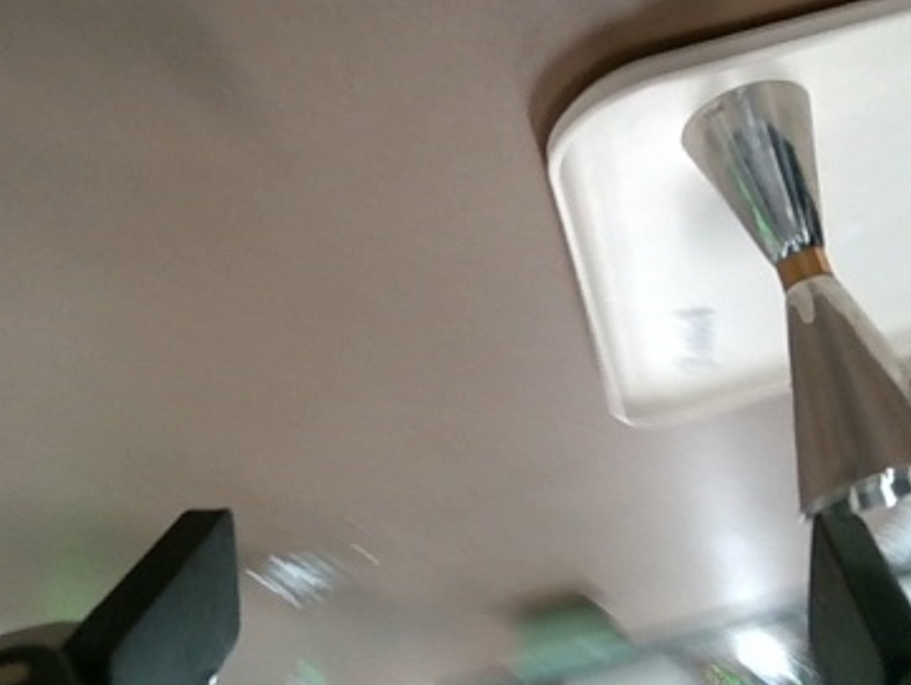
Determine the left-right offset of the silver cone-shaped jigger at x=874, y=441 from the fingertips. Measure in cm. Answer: 8.0 centimetres right, more or less.
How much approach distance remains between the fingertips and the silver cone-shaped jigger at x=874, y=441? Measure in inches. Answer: 2.7 inches ahead.
